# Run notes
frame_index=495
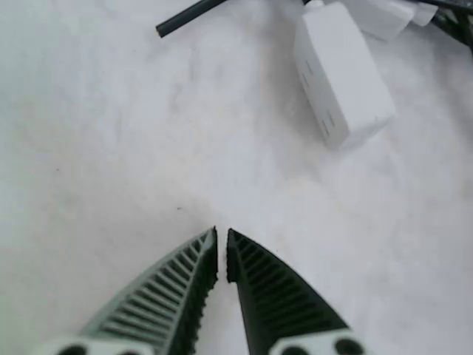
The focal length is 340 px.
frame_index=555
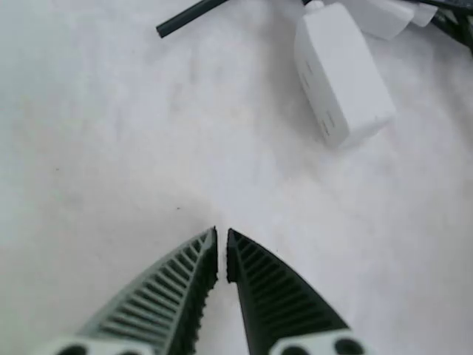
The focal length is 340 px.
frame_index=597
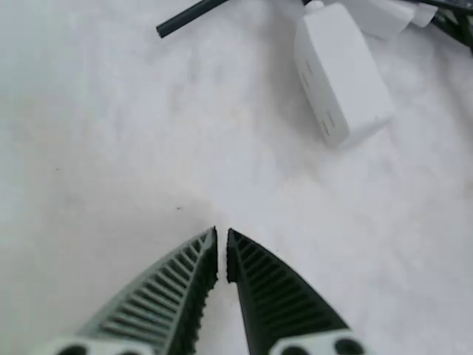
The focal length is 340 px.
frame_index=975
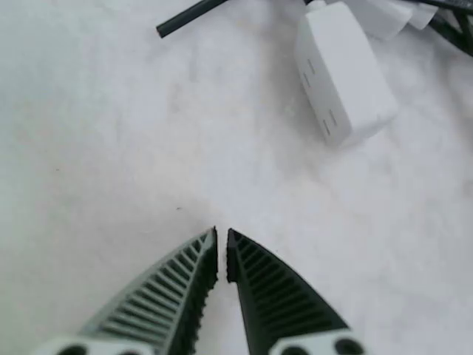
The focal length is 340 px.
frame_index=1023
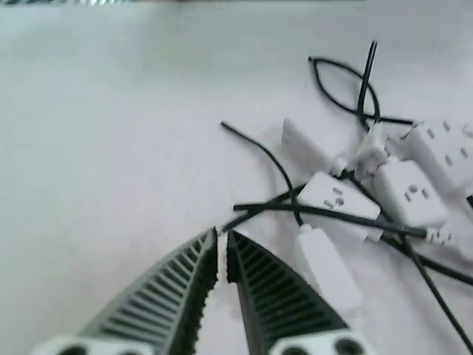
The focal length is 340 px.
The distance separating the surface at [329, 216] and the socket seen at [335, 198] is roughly 1.4 cm.
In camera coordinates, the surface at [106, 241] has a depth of 21.2 cm.
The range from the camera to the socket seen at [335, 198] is 20.1 cm.
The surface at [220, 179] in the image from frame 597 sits 16.2 cm from the camera.
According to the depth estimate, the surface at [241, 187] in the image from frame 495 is 15.9 cm from the camera.
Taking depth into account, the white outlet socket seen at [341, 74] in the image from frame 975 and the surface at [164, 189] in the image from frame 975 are 10.0 cm apart.
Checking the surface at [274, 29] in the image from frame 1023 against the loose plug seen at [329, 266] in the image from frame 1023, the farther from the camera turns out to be the surface at [274, 29] in the image from frame 1023.
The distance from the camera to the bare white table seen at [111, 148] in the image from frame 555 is 15.4 cm.
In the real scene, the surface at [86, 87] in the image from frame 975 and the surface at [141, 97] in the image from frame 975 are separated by 3.0 cm, point to point.
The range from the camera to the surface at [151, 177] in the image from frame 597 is 16.3 cm.
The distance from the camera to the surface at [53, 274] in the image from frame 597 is 15.5 cm.
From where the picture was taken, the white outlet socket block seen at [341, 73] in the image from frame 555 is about 13.4 cm away.
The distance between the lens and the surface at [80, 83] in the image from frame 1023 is 28.2 cm.
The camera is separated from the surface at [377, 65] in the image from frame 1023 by 27.2 cm.
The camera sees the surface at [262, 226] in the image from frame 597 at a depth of 15.5 cm.
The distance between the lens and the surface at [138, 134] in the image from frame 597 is 16.5 cm.
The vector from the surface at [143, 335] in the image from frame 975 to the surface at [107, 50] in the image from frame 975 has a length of 15.2 cm.
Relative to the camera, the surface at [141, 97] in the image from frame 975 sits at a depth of 17.9 cm.
